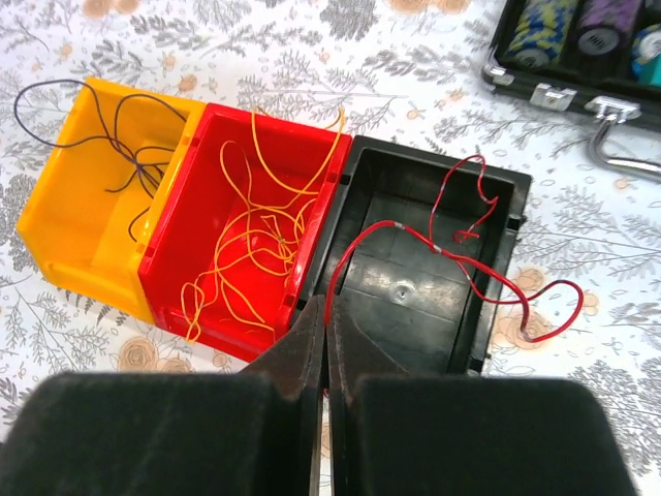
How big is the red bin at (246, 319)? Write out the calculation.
True size ≈ 17.7 cm
Edge pixels: (198, 340), (275, 119)
Apparent size = √((275 - 198)² + (340 - 119)²) = 234 px
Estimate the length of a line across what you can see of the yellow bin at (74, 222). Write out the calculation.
True size ≈ 17.8 cm
Edge pixels: (80, 292), (130, 87)
Apparent size = √((130 - 80)² + (292 - 87)²) = 211 px
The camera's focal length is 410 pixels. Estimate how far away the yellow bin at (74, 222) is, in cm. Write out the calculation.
Distance from the camera = focal length × true size / apparent size = 410 × 17.8 / 211 = 34.6 cm
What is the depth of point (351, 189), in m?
0.28
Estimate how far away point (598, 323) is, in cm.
29.9
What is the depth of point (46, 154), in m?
0.43
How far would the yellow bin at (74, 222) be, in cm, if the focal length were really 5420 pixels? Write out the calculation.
Distance from the camera = focal length × true size / apparent size = 5420 × 17.8 / 211 = 457.2 cm
